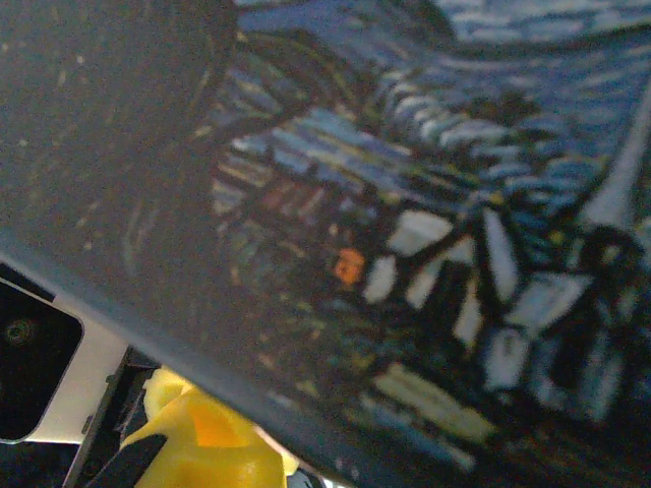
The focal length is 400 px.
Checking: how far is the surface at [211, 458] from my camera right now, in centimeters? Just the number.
5.9
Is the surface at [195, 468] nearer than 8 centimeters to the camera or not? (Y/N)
Y
